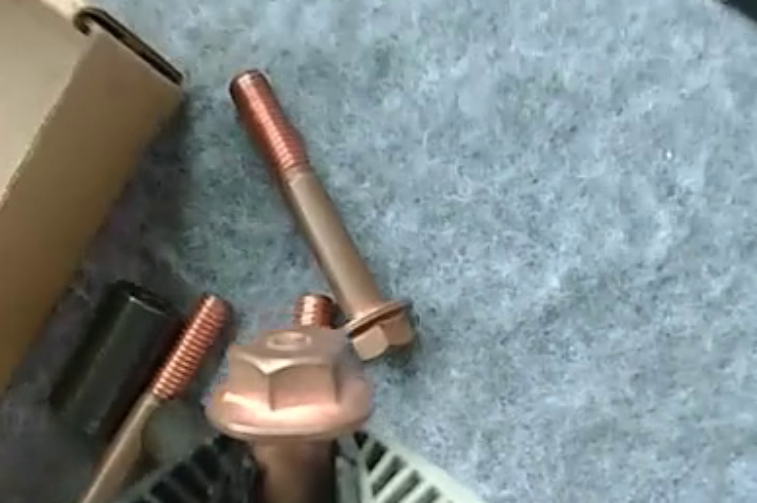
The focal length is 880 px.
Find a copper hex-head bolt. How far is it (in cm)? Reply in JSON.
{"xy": [381, 324], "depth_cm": 19.9}
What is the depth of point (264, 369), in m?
0.12
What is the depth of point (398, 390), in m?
0.21
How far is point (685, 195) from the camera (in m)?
0.20
